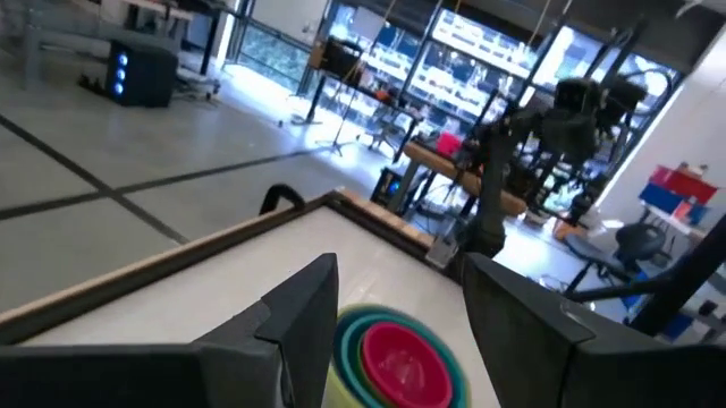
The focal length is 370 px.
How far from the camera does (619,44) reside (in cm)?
416.7

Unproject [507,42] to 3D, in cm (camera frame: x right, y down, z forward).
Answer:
(171.6, -200.2, 443.0)

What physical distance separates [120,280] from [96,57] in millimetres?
3930

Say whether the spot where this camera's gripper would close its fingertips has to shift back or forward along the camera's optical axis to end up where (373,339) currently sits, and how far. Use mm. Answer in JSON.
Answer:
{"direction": "forward", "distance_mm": 340}

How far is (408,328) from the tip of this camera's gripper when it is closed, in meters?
0.43

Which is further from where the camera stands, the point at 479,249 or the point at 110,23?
the point at 110,23

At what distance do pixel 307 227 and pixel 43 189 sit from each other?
2.06 meters

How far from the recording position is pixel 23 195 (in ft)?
6.28

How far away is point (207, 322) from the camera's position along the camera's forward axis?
1.610 feet

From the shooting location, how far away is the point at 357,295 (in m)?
0.68

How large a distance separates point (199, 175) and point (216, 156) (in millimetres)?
466

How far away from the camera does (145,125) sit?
130.59 inches

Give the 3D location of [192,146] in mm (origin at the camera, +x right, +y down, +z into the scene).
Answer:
(-1579, -549, 3318)

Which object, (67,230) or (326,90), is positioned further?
(326,90)

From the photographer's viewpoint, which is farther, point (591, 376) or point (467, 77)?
point (467, 77)

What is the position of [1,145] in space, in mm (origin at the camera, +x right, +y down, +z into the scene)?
(-2235, -378, 2232)

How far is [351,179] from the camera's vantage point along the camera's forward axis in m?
4.39

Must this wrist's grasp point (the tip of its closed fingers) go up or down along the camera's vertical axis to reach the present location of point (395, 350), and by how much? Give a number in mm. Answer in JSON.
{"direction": "down", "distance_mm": 161}

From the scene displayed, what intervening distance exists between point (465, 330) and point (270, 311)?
2.348 feet

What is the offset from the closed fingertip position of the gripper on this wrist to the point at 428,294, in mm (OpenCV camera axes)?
(122, 166, 673)

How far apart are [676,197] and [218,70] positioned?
227.63 inches

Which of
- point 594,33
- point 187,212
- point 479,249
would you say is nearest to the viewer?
point 479,249

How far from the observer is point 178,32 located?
365.4 centimetres

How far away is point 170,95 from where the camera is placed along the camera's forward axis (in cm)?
376.9

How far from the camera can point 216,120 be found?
4145mm

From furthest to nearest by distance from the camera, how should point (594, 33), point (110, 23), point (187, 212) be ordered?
point (594, 33), point (110, 23), point (187, 212)

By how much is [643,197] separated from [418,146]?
2.62 metres
